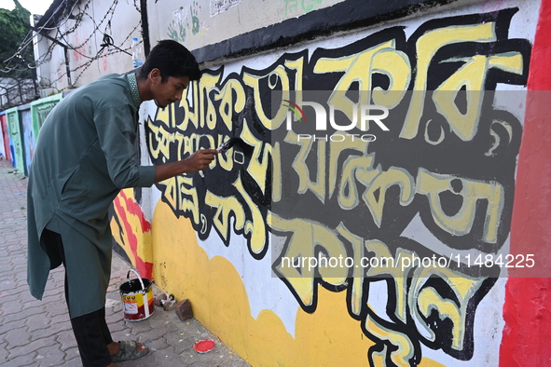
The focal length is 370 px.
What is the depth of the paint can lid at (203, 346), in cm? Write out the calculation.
Opposite edges: (193, 349), (215, 342)
True size ≈ 18.1 cm
Size in pixels = sqrt((215 - 193)^2 + (349 - 342)^2) = 23 px
Distance from the camera = focal length * true size / size in pixels = 370 * 18.1 / 23 = 291.2 cm
